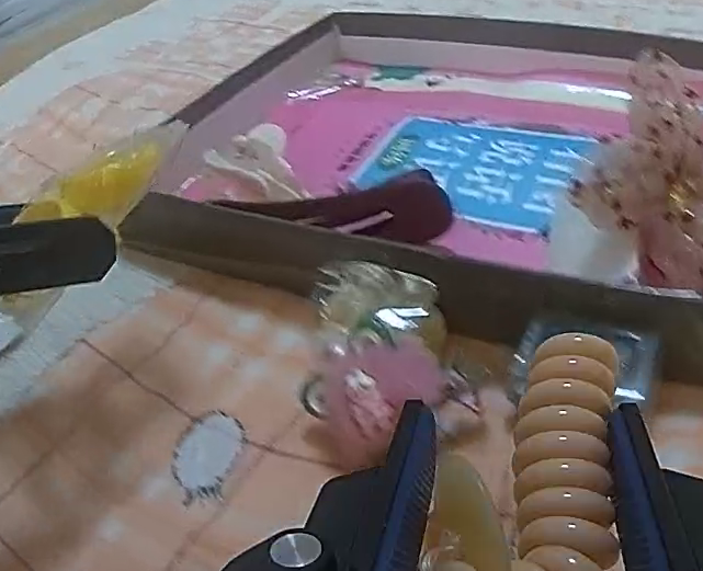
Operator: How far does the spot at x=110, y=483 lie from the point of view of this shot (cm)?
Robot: 21.0
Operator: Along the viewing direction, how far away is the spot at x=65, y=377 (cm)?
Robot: 25.3
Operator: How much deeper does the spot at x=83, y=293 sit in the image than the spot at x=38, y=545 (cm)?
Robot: 10.5
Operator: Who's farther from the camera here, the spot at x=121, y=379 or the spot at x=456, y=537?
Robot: spot at x=121, y=379
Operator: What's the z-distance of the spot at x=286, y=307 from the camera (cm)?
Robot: 27.2
